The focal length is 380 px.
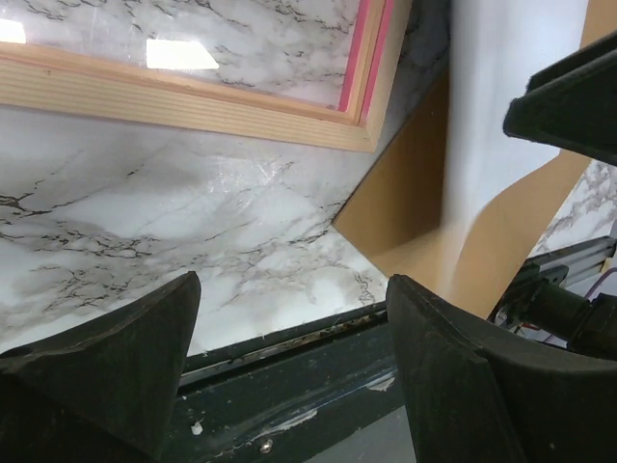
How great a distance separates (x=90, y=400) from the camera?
73mm

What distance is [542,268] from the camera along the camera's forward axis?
515 mm

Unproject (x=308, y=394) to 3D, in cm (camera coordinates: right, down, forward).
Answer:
(-0.3, 13.0, 30.9)

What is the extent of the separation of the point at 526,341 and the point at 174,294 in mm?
98

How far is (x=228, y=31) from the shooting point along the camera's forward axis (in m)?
0.171

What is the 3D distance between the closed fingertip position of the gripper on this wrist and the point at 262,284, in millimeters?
93

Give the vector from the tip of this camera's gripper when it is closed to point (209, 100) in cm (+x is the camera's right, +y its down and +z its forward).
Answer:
(-3.7, -7.6, 1.0)

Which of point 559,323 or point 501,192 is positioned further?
point 559,323

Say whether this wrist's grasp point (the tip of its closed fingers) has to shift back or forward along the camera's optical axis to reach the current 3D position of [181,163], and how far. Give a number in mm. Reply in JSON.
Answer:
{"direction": "forward", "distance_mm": 32}

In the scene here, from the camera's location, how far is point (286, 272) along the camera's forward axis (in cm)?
24.7

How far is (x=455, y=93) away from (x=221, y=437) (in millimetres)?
300

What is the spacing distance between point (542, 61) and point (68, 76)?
1.179 feet

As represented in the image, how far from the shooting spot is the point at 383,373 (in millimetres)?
365

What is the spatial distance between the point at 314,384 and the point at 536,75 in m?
0.260

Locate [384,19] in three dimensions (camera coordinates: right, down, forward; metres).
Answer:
(0.040, -0.118, 0.204)

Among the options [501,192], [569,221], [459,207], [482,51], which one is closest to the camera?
[482,51]

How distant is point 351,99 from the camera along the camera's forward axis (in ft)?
0.710

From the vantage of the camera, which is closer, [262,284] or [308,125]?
[308,125]

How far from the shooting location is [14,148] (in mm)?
142

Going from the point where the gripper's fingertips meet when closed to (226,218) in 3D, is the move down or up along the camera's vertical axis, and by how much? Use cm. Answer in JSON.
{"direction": "up", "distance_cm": 2.8}

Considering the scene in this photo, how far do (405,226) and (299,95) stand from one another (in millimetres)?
140

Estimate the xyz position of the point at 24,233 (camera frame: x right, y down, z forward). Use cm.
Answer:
(-11.8, -0.1, 15.4)

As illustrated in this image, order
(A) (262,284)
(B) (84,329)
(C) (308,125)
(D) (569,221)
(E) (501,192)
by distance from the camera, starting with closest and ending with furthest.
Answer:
(B) (84,329) < (C) (308,125) < (A) (262,284) < (E) (501,192) < (D) (569,221)

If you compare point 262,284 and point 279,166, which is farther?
point 262,284

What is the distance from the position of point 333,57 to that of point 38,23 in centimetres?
13.5

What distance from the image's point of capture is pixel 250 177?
20.5 centimetres

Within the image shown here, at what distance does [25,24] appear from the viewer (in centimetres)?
13.2
